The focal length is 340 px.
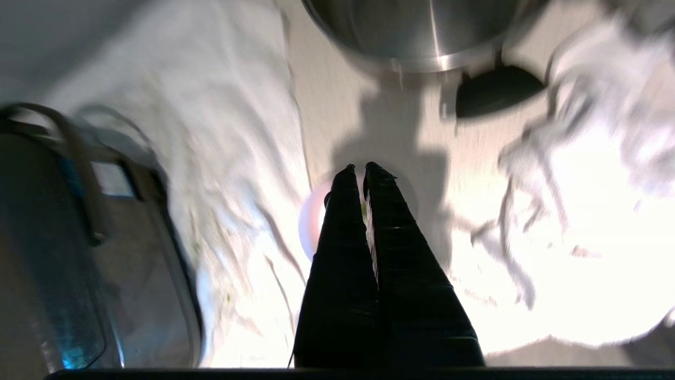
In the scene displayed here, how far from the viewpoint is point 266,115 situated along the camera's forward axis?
0.391m

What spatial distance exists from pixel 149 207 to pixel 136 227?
34 millimetres

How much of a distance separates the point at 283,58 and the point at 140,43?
191 millimetres

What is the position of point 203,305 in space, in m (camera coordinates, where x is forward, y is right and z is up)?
(0.430, -0.171, -0.142)

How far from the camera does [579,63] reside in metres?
0.308

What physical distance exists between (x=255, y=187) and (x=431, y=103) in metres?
0.220

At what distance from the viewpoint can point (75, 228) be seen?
1.027ft

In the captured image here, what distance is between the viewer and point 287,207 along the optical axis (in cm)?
40.0

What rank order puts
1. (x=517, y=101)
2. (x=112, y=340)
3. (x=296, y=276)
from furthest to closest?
(x=296, y=276) > (x=112, y=340) > (x=517, y=101)

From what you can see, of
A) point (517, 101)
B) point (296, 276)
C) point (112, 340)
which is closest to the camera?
point (517, 101)

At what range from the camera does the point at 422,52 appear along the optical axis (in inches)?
13.81

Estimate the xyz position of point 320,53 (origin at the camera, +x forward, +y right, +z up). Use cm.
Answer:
(37.5, -1.9, 15.6)

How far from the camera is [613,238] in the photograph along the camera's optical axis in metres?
0.277

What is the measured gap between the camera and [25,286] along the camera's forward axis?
0.276 metres

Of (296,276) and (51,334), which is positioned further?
(296,276)

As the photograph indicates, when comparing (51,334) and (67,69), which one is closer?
(51,334)

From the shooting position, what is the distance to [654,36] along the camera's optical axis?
29.7 centimetres

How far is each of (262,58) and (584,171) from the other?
33.9 centimetres

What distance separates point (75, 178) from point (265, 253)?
20.2cm

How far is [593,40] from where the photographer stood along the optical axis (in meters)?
0.307

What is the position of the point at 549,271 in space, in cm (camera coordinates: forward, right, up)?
(30.2, 19.2, -7.0)

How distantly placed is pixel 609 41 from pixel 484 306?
28.4 centimetres

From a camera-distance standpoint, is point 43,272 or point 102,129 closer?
point 43,272
